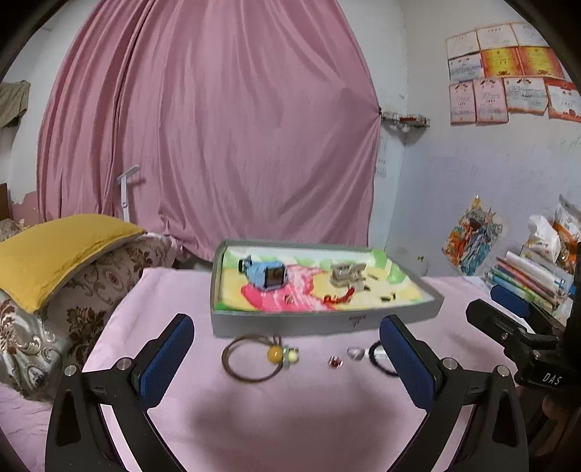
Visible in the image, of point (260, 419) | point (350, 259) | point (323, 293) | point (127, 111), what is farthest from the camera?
point (127, 111)

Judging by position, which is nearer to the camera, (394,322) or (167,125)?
(394,322)

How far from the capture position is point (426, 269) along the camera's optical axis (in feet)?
3.70

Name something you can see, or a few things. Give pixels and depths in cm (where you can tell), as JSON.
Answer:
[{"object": "yellow bead", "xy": [275, 354], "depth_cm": 20.2}, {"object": "grey tray", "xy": [327, 323], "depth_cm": 24.1}, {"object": "blue watch", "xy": [267, 276], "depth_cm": 31.5}, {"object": "red clip", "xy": [337, 300], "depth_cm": 31.5}, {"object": "pink curtain", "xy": [218, 145], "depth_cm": 109.8}, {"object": "clear ring", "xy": [355, 352]}]

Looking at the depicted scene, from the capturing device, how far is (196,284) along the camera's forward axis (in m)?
0.32

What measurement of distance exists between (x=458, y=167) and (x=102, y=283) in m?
1.56

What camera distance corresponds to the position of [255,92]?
1.00m

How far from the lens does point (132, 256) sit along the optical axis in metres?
0.65

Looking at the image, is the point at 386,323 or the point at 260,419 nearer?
the point at 386,323

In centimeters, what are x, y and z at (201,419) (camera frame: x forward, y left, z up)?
(13.1, 6.8, -13.2)

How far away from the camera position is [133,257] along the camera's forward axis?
25.47 inches

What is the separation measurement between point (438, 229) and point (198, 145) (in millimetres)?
1420

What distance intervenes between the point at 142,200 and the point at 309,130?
3.506 ft

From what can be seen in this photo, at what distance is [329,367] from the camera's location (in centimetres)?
20.7

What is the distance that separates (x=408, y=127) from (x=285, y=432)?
1.68 meters

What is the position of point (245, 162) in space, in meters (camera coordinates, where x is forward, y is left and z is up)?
(1.160, 0.235, 0.508)

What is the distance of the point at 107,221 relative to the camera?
0.58 m

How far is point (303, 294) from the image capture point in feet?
1.08
